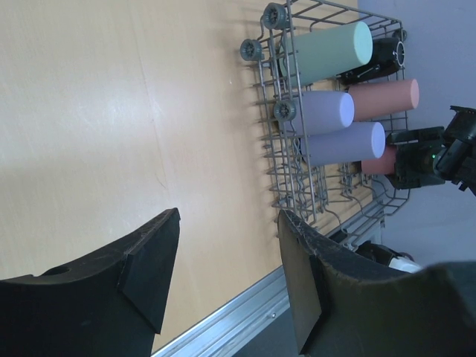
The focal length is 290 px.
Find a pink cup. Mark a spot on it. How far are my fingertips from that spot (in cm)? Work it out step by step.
Where the fingertips would meet: at (228, 214), depth ≈ 14.9 cm
Pink cup: at (375, 100), depth ≈ 61.4 cm
Ahead = object depth - fingertip depth = 61.4 - 14.9 = 46.5 cm
Right of the fingertips ≈ 29.4 cm
Down from the fingertips ≈ -19.2 cm
Distance = √(ahead² + right² + down²) = √(46.5² + 29.4² + (-19.2)²) = 58.3 cm
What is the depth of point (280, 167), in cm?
51.6
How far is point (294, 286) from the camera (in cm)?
10.9
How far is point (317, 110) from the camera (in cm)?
44.9
